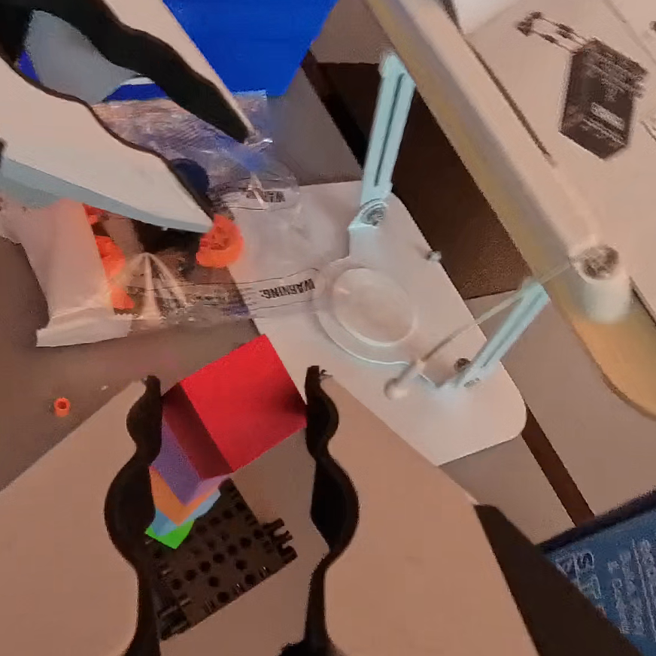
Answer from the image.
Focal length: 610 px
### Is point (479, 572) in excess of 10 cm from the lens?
no

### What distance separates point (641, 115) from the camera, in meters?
0.258 m

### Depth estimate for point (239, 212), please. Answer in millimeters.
401 mm

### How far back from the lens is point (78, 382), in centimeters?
31.3 cm

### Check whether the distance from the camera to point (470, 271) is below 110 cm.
yes

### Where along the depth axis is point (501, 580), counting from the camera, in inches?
3.2 in

